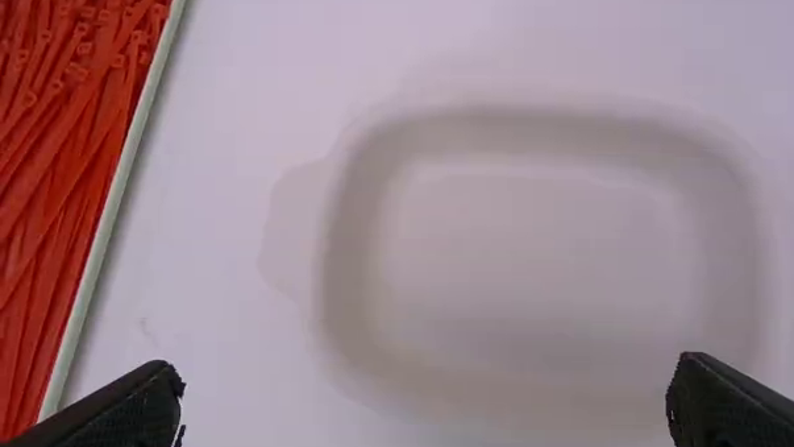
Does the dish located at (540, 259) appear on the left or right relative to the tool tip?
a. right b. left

a

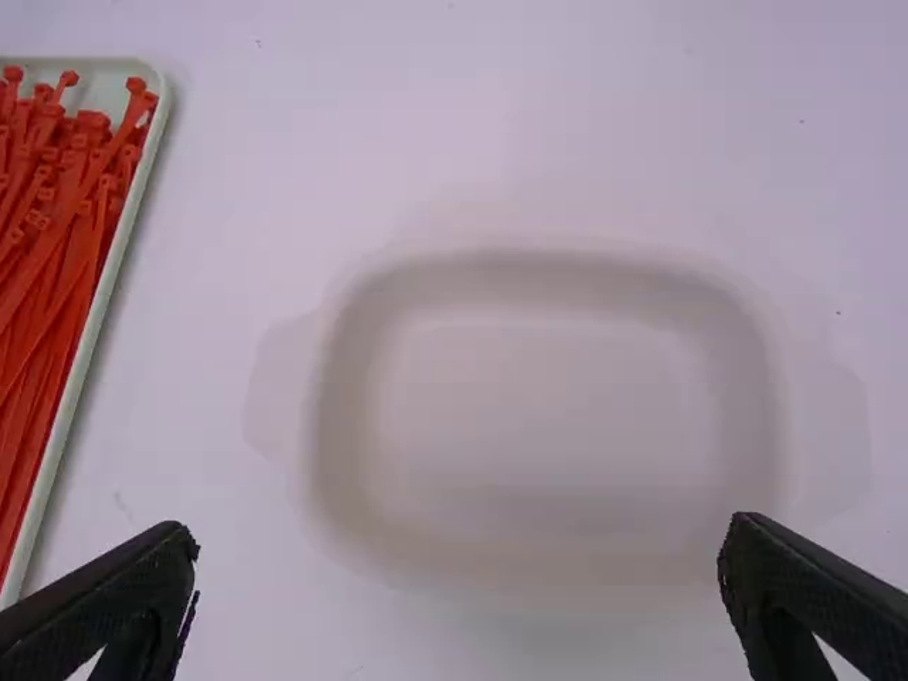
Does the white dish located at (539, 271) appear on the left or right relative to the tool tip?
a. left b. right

b

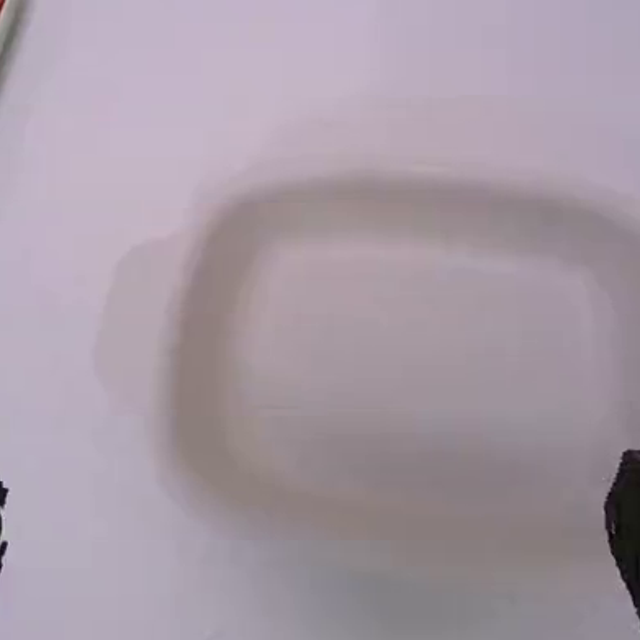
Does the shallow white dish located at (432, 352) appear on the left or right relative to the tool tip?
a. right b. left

a

